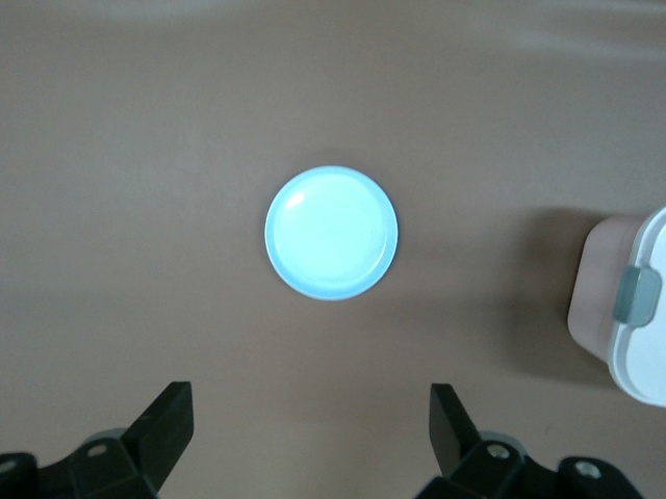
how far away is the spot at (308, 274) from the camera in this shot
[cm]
approximately 58.4 cm

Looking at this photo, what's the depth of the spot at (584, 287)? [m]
approximately 0.550 m

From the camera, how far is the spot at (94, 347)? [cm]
approximately 60.1 cm

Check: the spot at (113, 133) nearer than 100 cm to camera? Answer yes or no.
yes

